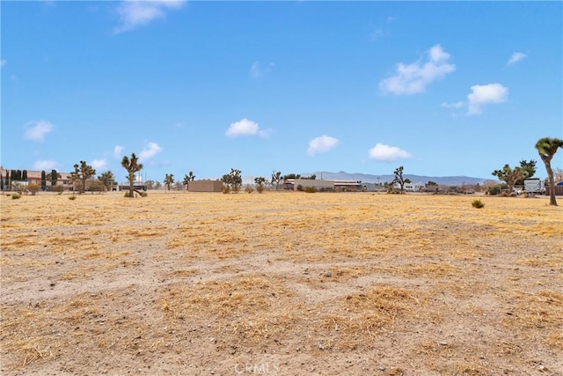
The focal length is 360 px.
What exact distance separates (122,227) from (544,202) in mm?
34636

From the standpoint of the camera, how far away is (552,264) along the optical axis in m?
7.48

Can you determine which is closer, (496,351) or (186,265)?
(496,351)

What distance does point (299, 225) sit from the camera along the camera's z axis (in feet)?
43.6

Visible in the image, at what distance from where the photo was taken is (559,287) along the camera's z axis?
591 cm

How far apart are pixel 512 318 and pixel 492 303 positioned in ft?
1.77

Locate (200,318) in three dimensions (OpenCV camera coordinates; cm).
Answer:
(-103, 165, 462)

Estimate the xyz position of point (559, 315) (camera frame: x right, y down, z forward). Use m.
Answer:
(3.60, 1.65, 4.71)

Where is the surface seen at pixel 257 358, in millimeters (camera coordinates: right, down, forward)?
(-245, 1727, 3680)

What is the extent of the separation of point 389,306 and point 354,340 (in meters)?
1.14

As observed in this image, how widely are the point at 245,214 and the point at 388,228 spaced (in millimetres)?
7902

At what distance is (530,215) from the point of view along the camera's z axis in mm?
17328

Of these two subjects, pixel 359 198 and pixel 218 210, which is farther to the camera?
pixel 359 198

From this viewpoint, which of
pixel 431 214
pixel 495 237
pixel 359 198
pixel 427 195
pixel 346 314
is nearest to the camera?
pixel 346 314

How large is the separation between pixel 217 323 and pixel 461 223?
11.7m

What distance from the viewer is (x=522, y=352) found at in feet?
12.4

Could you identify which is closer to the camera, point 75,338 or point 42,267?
point 75,338

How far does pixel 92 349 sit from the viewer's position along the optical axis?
3.88 meters

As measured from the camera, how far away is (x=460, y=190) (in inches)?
3118

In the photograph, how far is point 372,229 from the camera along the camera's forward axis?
40.6 ft

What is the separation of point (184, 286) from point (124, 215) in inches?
521

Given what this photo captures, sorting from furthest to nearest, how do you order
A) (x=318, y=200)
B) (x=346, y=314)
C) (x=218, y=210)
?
(x=318, y=200) > (x=218, y=210) > (x=346, y=314)

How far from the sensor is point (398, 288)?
18.9 ft
